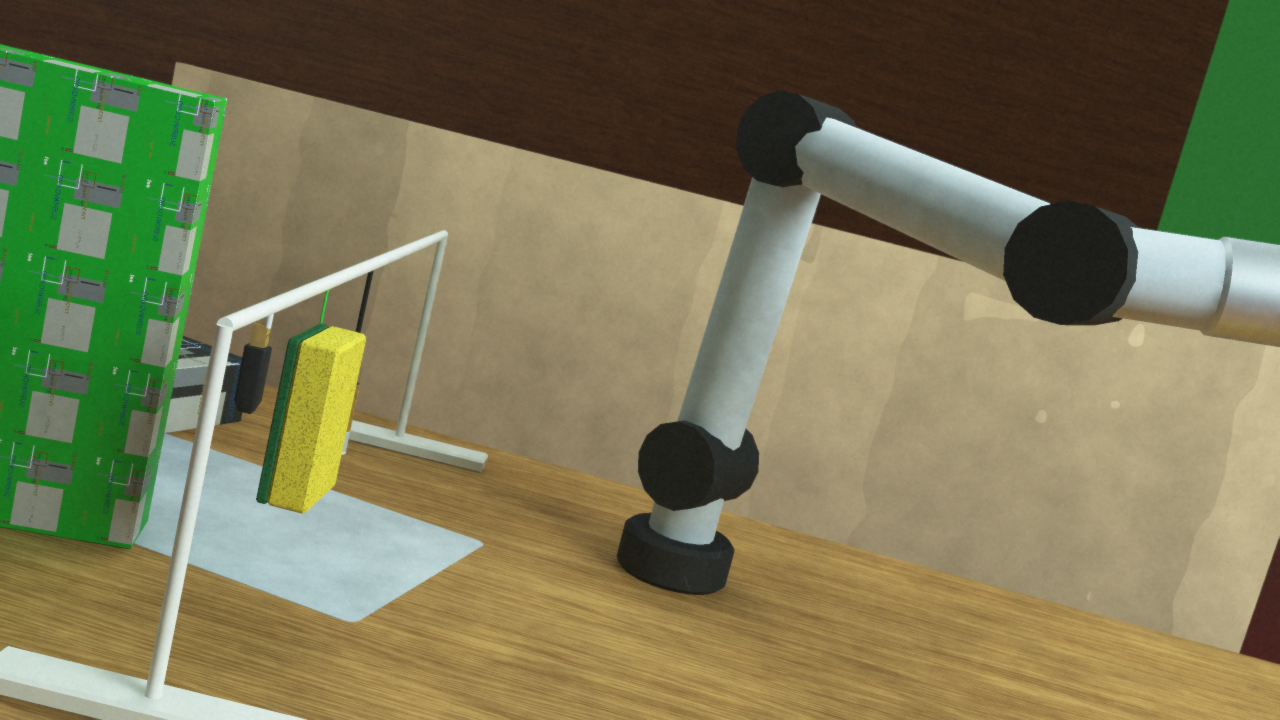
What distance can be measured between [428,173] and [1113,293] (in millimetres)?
931

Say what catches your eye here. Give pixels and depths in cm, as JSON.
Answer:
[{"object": "plug", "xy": [253, 370], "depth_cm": 67.8}]

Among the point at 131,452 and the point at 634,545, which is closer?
the point at 131,452

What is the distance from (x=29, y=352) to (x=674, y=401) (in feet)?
2.620

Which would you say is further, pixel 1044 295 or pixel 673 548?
pixel 673 548

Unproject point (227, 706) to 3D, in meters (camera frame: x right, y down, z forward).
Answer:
(-0.200, 0.168, 0.645)

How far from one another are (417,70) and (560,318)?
2.803 meters

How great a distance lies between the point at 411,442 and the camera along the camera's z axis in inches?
46.30

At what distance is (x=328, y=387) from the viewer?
73.3 centimetres

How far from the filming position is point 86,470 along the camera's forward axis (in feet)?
2.667

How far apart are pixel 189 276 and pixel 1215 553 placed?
1.111 metres

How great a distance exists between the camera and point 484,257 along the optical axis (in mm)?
1485

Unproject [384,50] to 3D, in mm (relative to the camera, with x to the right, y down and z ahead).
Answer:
(-774, -938, 4029)

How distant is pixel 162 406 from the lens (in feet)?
2.733

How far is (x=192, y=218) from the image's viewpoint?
0.791 m

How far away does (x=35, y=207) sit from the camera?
776 millimetres

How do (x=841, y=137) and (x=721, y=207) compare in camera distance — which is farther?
(x=721, y=207)

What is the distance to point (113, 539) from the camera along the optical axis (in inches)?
32.46
